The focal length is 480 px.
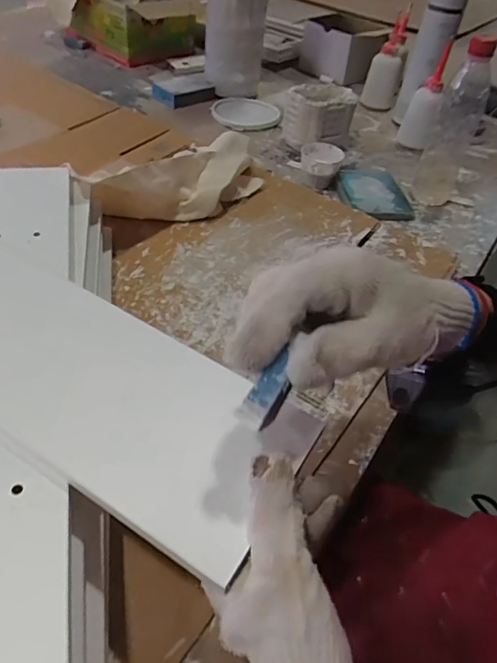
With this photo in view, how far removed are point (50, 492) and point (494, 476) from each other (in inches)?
49.55

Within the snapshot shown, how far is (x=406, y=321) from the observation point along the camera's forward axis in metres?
0.247

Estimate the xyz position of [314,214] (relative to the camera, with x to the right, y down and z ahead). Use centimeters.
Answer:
(9.1, -16.3, 67.1)

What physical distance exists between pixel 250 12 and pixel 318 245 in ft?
1.692

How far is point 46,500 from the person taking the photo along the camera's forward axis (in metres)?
0.277

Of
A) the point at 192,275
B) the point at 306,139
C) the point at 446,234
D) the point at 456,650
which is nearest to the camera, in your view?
the point at 456,650

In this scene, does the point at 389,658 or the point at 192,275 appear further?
the point at 192,275

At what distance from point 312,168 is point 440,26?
0.376 m

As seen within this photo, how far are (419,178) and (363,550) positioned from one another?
0.554 meters

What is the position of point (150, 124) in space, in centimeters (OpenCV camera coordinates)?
(-16.8, -35.4, 82.8)

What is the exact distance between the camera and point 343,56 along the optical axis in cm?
112.8

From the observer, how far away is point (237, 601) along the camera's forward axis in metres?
0.243

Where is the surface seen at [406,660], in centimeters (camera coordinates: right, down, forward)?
(9.6, 19.9, 29.3)

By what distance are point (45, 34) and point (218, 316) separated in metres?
0.891

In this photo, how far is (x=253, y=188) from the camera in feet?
2.254

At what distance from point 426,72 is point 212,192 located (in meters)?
0.565

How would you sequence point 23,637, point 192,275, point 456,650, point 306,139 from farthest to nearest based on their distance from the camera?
point 306,139
point 192,275
point 456,650
point 23,637

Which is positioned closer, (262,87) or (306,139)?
(306,139)

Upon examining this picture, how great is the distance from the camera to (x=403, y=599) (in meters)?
0.332

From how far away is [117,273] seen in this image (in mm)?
550

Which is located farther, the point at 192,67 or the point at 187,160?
the point at 192,67

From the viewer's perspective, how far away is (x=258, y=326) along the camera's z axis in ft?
0.754

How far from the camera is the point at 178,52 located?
40.42 inches
